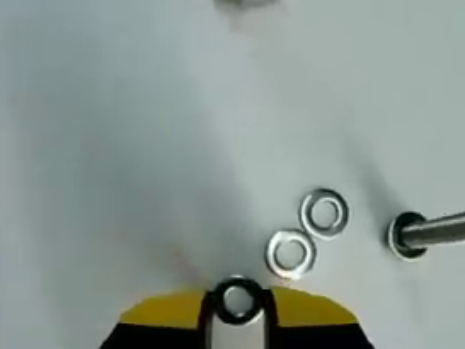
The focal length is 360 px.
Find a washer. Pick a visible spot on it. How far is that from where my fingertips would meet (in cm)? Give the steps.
Where the fingertips would meet: at (256, 276), depth ≈ 12.8 cm
Washer: at (321, 196), depth ≈ 13.4 cm
Ahead = object depth - fingertip depth = 13.4 - 12.8 = 0.6 cm
Right of the fingertips ≈ 2.5 cm
Down from the fingertips ≈ -2.9 cm
Straight-line distance = √(ahead² + right² + down²) = √(0.6² + 2.5² + (-2.9)²) = 3.9 cm
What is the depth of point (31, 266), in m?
0.124
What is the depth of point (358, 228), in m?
0.130
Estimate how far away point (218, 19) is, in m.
0.161
